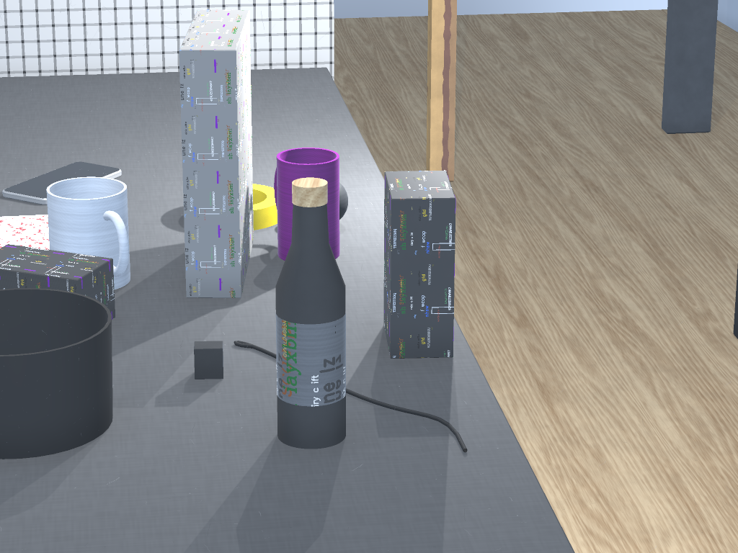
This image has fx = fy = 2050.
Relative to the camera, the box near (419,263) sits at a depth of 1.94 m.
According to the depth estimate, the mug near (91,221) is 2.11 m from the camera.
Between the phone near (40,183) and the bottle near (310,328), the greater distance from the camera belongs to the phone.
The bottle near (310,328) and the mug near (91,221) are 0.46 m apart.
